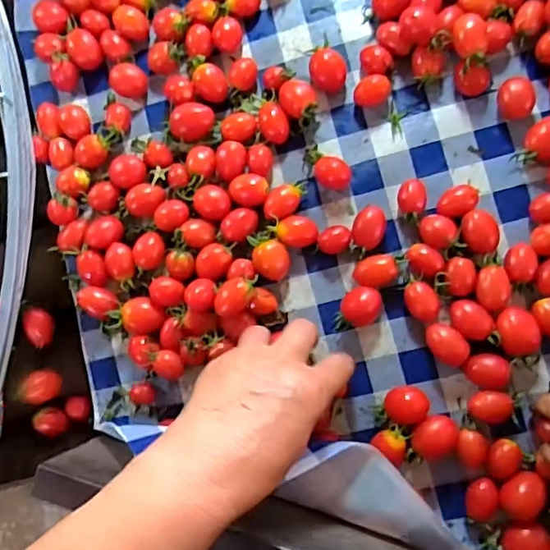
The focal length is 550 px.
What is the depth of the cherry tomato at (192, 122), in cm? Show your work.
Opposite edges: (168, 122), (214, 122)
True span ≈ 3.7 cm
Apparent span = 214 - 168 = 46 px
Depth = focal length * true span / apparent span = 550 * 3.7 / 46 = 44.2 cm
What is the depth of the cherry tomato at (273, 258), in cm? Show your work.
Opposite edges: (273, 239), (273, 281)
True span ≈ 3.3 cm
Apparent span = 281 - 239 = 42 px
Depth = focal length * true span / apparent span = 550 * 3.3 / 42 = 43.2 cm
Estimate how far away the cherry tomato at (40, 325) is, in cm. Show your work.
Opposite edges: (38, 307), (38, 348)
True span ≈ 3.7 cm
Apparent span = 348 - 307 = 41 px
Depth = focal length * true span / apparent span = 550 * 3.7 / 41 = 49.6 cm
